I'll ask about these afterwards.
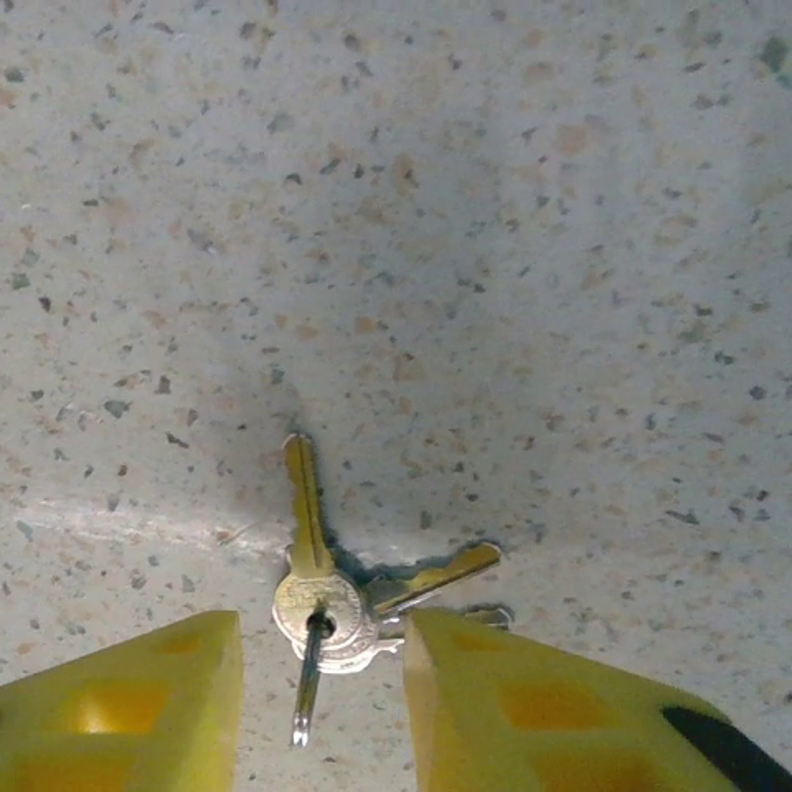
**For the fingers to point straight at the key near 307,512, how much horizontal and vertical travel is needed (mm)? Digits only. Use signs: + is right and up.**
-2, 5

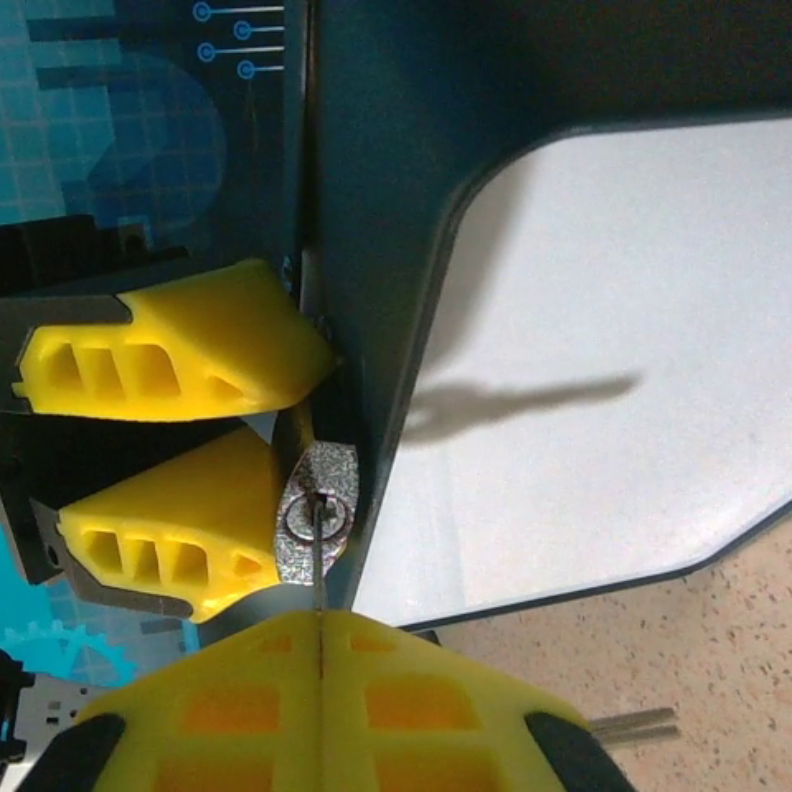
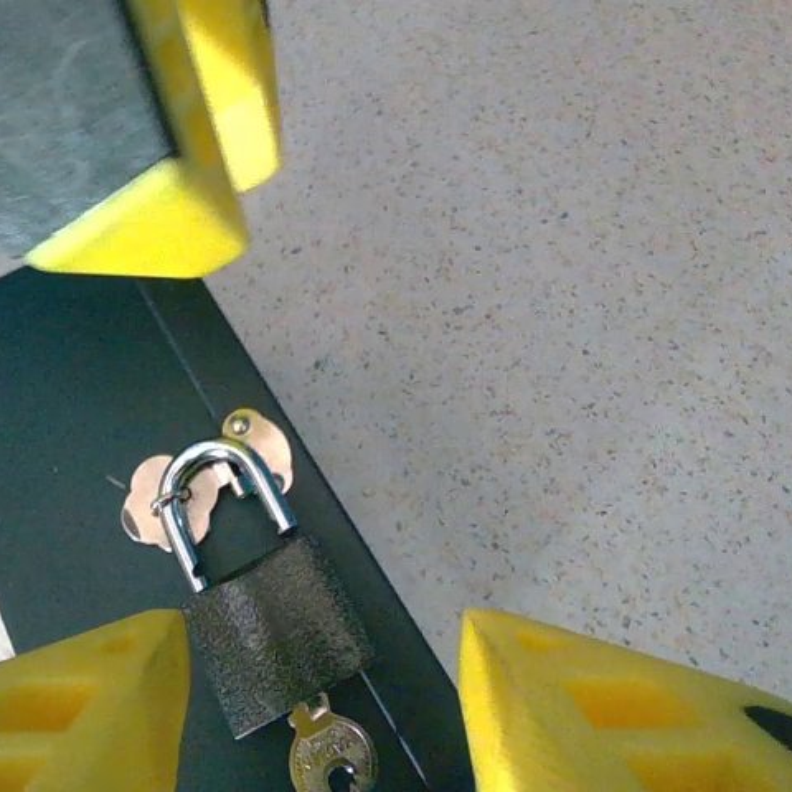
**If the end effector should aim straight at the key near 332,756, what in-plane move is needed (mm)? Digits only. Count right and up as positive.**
2, -42

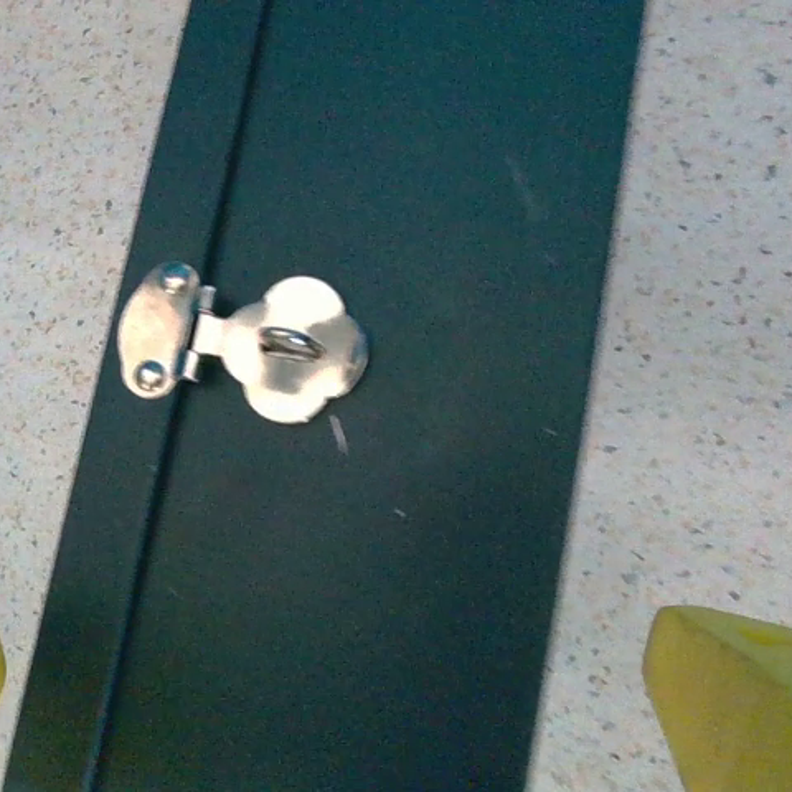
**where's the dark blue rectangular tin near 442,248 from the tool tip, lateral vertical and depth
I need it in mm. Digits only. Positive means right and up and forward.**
18, 50, 29

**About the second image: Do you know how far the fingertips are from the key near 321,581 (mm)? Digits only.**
16

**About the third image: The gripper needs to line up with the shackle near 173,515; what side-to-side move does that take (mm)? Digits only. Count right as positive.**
-32

